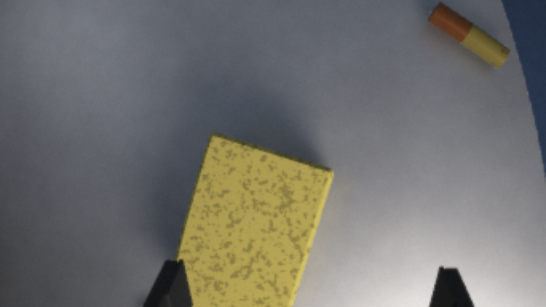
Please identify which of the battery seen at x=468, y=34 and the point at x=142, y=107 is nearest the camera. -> the battery seen at x=468, y=34
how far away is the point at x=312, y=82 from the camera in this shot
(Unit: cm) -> 21.0 cm
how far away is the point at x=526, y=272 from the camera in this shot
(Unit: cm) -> 18.9 cm
